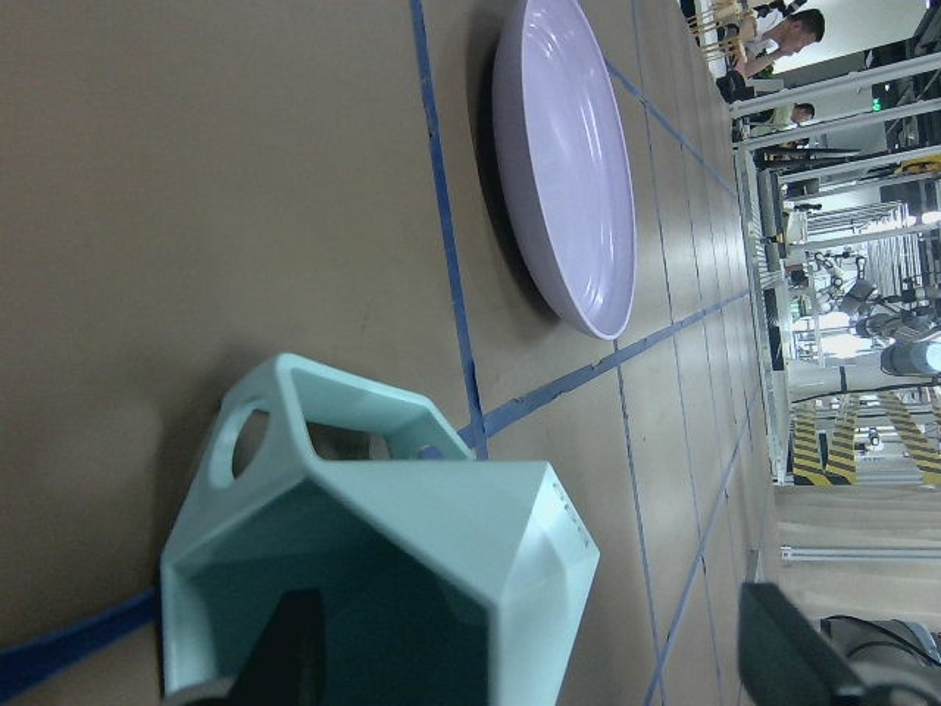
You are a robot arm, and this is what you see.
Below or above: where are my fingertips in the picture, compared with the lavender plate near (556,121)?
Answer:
below
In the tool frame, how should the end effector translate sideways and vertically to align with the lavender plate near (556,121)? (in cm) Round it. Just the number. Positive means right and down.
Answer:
[4, -17]
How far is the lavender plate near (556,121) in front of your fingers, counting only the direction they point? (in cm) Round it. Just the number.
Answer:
27
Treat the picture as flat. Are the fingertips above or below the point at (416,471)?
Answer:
below
